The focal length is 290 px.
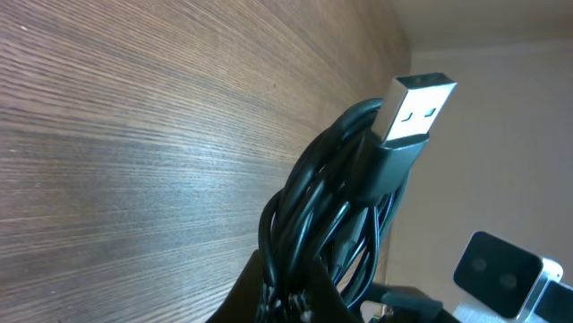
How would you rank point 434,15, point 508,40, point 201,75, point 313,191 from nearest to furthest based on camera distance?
point 313,191 < point 201,75 < point 434,15 < point 508,40

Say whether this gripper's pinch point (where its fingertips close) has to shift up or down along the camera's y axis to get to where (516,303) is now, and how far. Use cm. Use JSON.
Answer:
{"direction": "down", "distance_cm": 4.8}

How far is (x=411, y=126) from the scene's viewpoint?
87mm

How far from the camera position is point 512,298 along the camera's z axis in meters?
0.169

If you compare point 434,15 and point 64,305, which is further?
point 434,15

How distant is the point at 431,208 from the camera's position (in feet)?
2.730

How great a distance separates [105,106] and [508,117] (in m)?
0.903

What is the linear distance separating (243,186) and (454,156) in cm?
73.2

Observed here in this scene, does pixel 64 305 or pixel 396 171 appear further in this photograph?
pixel 64 305

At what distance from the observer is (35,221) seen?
0.154 m

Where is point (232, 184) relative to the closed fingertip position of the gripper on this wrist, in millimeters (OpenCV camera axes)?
(-52, -13, 184)

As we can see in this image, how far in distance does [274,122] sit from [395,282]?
2.484 feet

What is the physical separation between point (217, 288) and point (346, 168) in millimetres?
233

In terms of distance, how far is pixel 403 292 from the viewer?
170 millimetres

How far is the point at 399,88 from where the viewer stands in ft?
0.263

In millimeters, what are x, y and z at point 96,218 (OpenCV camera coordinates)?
(-119, 35, 179)

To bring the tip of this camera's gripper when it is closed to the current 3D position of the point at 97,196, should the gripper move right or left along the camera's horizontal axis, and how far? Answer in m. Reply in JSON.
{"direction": "left", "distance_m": 0.116}

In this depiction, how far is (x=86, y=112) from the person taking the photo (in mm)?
169

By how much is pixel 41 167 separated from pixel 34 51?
0.059 meters

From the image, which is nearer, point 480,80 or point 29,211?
point 29,211

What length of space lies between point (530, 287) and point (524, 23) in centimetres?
77.1

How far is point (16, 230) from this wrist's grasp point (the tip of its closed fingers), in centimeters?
14.8

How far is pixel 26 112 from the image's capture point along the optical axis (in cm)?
14.6

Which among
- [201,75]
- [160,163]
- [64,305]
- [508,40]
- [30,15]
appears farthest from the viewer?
[508,40]

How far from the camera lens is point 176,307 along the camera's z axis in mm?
237

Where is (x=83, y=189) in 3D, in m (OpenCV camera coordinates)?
(-0.121, 0.016, 0.171)

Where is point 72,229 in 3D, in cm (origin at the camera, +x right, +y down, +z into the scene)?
(-12.6, 3.9, 16.8)
